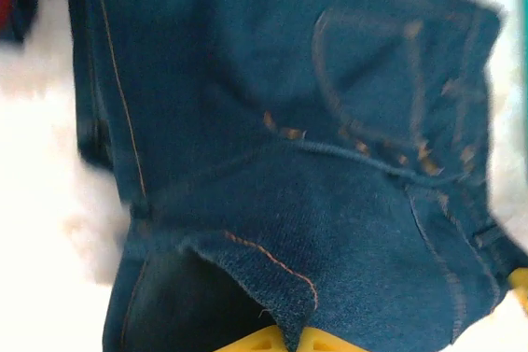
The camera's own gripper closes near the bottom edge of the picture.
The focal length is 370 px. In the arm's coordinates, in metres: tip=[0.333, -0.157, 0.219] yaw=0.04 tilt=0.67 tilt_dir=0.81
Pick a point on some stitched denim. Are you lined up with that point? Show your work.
Stitched denim: at (290, 134)
Going straight down, the gripper lands at: (156, 256)
Gap right in the picture: about 0.097 m
Gap up in the picture: about 0.095 m
Picture right, in the arm's axes = (cos(yaw), sin(yaw)) = (cos(0.04), sin(0.04)) = (0.999, 0.040)
Picture up, in the arm's axes = (-sin(yaw), cos(yaw)) = (-0.040, 0.999)
Move = gap right * picture right + gap up * picture up = 0.097 * (0.999, 0.040) + 0.095 * (-0.040, 0.999) = (0.093, 0.099) m
Goal = tip + move = (0.333, -0.157) + (0.093, 0.099) = (0.426, -0.058) m
Length of the move = sqrt(0.093^2 + 0.099^2) = 0.136 m
Lined up (within 0.02 m)? 0.136 >= 0.02, so no
